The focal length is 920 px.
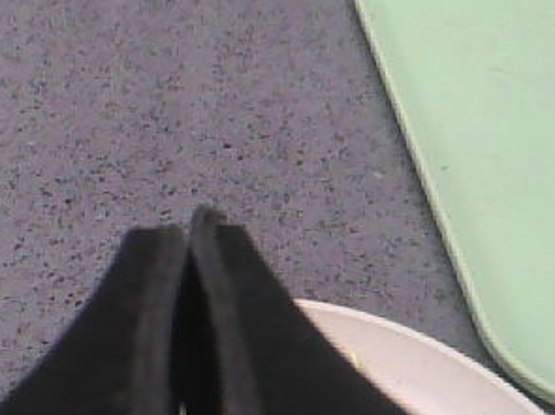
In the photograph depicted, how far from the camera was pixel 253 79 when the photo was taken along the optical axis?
42.6 cm

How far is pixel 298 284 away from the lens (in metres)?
0.349

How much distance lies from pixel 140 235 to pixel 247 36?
13.79 inches

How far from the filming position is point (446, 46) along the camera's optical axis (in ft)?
1.490

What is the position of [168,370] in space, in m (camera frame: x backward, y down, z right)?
(-0.081, 0.014, -0.009)

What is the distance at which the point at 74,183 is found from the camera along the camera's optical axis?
371mm

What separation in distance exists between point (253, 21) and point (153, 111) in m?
0.084

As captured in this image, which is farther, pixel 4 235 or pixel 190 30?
pixel 190 30

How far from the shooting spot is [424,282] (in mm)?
356

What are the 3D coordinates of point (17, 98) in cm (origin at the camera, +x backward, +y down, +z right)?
(-40.1, -4.8, -11.5)

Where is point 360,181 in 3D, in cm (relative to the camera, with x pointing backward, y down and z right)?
(-38.8, -1.1, 3.4)

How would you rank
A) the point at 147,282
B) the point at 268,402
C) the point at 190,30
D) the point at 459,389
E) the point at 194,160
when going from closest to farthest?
the point at 268,402
the point at 147,282
the point at 459,389
the point at 194,160
the point at 190,30

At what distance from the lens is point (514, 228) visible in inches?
14.80

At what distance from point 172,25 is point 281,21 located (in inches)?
2.16

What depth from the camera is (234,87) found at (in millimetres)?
421

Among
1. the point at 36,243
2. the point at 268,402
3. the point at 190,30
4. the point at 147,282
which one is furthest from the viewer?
the point at 190,30

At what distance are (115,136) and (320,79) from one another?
0.102m

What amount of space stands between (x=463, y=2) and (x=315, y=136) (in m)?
0.133

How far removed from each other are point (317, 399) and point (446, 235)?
286 mm

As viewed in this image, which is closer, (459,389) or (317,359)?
(317,359)

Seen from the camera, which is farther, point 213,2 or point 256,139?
point 213,2

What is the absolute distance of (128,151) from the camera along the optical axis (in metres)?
0.386

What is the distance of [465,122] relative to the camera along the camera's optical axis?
417 mm
